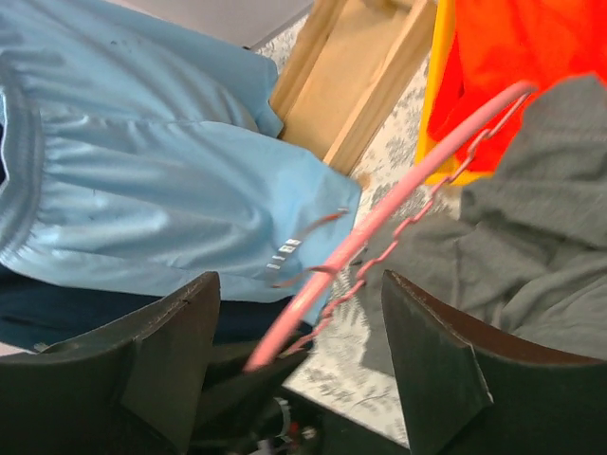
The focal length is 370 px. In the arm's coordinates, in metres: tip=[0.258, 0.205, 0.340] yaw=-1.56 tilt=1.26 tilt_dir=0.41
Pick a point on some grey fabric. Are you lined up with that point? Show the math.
Grey fabric: at (519, 264)
Spot straight below the gripper: (534, 293)
Offset right in the picture ~ -0.010 m
Offset up in the picture ~ 0.024 m
Picture right, in the arm's axes = (cos(yaw), sin(yaw)) = (cos(-1.56), sin(-1.56)) = (0.011, -1.000)
Picture up, in the arm's axes = (-sin(yaw), cos(yaw)) = (1.000, 0.011)
Move = offset right * picture right + offset up * picture up = -0.010 * (0.011, -1.000) + 0.024 * (1.000, 0.011) = (0.024, 0.010) m
Target = tip + move = (0.258, 0.205) + (0.024, 0.010) = (0.282, 0.215) m
Length of the move = sqrt(0.024**2 + 0.010**2) = 0.026 m
Lined up (within 0.02 m)? 0.026 >= 0.02, so no
